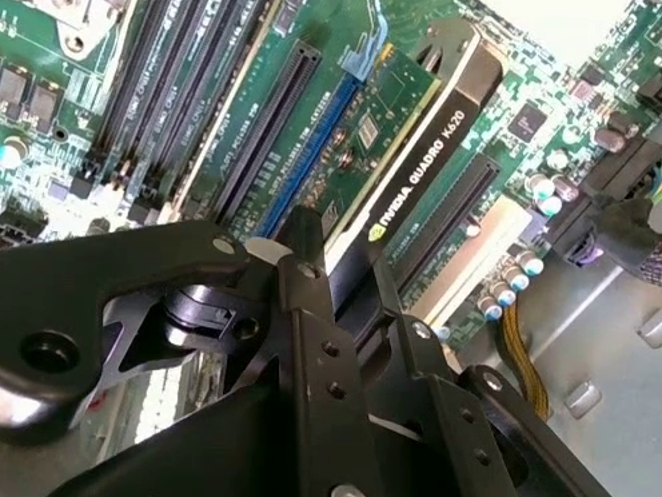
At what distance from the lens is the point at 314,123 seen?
19.4 centimetres

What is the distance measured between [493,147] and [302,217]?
4.03 inches

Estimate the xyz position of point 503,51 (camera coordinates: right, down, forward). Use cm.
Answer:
(6.1, -6.9, 19.1)

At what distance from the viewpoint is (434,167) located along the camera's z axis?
0.134 m

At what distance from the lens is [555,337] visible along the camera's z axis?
223 millimetres

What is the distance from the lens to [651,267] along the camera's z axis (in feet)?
0.518

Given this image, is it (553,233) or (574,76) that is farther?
(553,233)

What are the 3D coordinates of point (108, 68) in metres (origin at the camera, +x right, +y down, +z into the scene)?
(-0.074, -0.060, 0.175)

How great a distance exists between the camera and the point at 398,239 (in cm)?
22.3

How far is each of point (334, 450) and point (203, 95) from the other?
0.147 m

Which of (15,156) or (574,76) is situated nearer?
(15,156)

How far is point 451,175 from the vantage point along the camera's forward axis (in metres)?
0.211

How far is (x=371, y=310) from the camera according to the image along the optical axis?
0.133m

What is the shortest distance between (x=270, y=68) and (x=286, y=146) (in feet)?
0.092

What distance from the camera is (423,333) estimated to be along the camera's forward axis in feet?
0.408

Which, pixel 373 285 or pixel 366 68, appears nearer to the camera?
pixel 373 285

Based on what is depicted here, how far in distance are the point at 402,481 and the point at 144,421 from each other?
0.431ft

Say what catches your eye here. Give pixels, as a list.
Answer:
- gpu (423,154)
